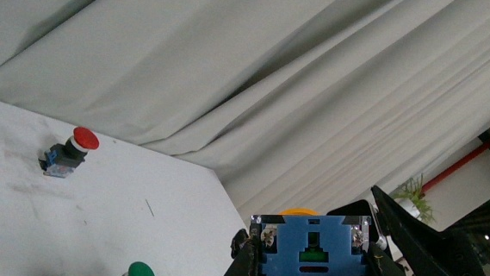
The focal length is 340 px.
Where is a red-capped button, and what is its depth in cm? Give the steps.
Pixel: (84, 137)
Edges: (75, 128), (95, 148)
Apparent size = √((95 - 75)² + (148 - 128)²) = 28 px
True size ≈ 3.6 cm
Distance from the camera = focal length · true size / apparent size = 340 · 3.6 / 28 = 43.7 cm
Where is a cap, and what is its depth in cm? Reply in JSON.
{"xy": [140, 273], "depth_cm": 39.0}
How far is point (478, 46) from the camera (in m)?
1.049
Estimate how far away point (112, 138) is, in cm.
65.8
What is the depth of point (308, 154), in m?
1.078
